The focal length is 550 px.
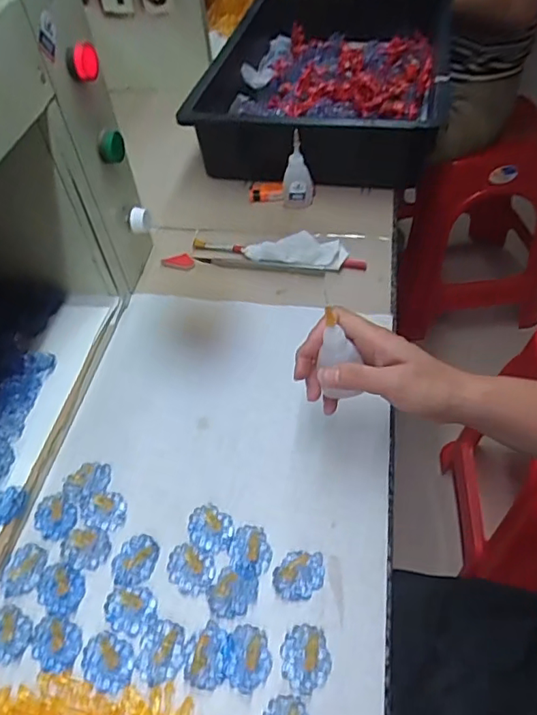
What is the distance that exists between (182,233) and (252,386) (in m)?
0.252

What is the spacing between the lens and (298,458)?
1.465 feet

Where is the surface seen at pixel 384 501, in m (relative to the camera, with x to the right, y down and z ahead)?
(0.088, 0.109, 0.414)

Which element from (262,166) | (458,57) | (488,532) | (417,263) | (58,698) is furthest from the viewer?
(417,263)

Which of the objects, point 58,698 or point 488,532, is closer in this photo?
point 58,698

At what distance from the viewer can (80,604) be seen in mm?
385

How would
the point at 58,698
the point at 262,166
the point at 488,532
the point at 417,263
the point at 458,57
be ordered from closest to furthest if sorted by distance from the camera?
1. the point at 58,698
2. the point at 262,166
3. the point at 458,57
4. the point at 488,532
5. the point at 417,263

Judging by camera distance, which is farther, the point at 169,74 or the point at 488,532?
the point at 488,532

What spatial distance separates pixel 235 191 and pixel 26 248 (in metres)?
0.291

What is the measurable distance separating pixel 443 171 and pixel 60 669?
3.339 feet

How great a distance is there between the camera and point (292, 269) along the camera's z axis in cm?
57.6

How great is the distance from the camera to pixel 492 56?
842 mm

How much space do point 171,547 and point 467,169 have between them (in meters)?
0.950

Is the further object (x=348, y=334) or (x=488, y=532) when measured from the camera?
(x=488, y=532)

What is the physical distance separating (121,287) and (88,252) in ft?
0.177

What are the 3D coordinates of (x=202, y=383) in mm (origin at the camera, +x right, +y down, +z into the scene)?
(-59, 23, 486)

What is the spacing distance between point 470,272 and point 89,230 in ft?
4.200

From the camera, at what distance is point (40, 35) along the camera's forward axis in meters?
0.395

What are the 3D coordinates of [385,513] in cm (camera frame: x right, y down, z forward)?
(8.7, 11.7, 40.7)

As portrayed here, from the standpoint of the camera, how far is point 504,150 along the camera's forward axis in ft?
3.464

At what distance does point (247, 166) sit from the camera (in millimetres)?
665

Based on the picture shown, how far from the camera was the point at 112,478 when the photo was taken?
442mm

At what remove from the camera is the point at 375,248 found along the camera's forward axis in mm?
599
